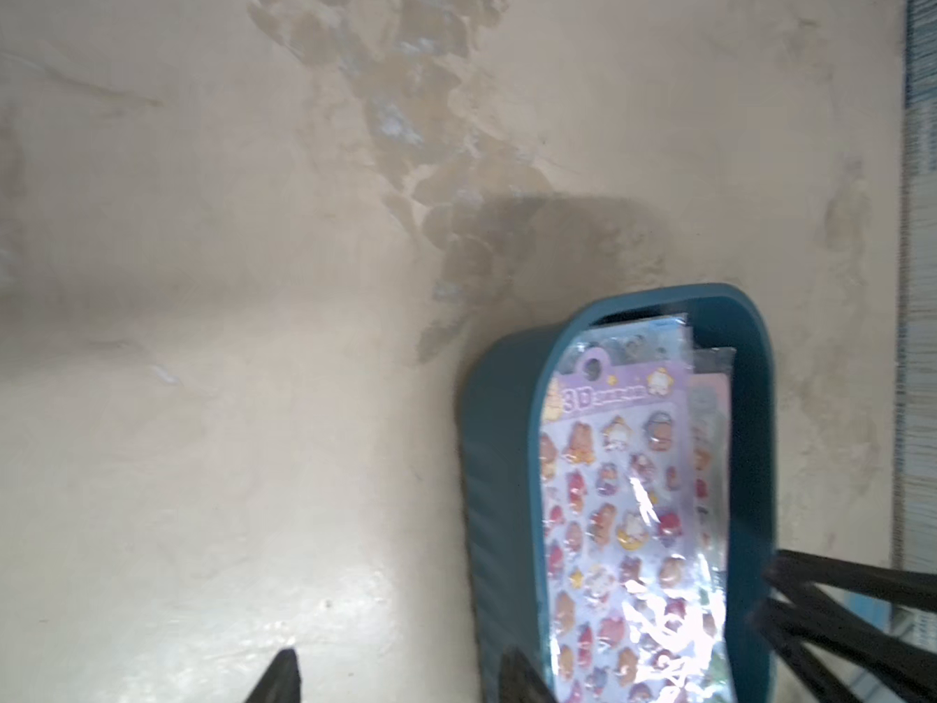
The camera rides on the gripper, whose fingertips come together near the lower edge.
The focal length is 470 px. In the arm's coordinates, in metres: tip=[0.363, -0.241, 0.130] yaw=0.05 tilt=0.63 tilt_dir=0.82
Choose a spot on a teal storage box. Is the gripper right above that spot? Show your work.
Teal storage box: at (502, 504)
Where the gripper would land: (279, 521)
Gap right in the image ≈ 0.084 m
Gap up in the image ≈ 0.005 m
Image right, in the arm's axes = (cos(yaw), sin(yaw)) = (cos(0.05), sin(0.05)) = (0.999, 0.050)
Image up, in the arm's axes = (-sin(yaw), cos(yaw)) = (-0.050, 0.999)
Move = gap right × image right + gap up × image up = 0.084 × (0.999, 0.050) + 0.005 × (-0.050, 0.999) = (0.084, 0.009) m
Target = tip + move = (0.363, -0.241) + (0.084, 0.009) = (0.447, -0.232) m
Length of the move = √(0.084² + 0.009²) = 0.084 m
Lined up (within 0.02 m)? 0.084 ≥ 0.02, so no
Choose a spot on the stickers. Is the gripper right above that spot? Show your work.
Stickers: at (618, 504)
Where the gripper would land: (279, 521)
Gap right in the image ≈ 0.153 m
Gap up in the image ≈ -0.003 m
Image right, in the arm's axes = (cos(yaw), sin(yaw)) = (cos(0.05), sin(0.05)) = (0.999, 0.050)
Image up, in the arm's axes = (-sin(yaw), cos(yaw)) = (-0.050, 0.999)
Move = gap right × image right + gap up × image up = 0.153 × (0.999, 0.050) + (-0.003) × (-0.050, 0.999) = (0.153, 0.005) m
Target = tip + move = (0.363, -0.241) + (0.153, 0.005) = (0.516, -0.236) m
Length of the move = √(0.153² + 0.005²) = 0.153 m
Lined up (within 0.02 m)? 0.153 ≥ 0.02, so no
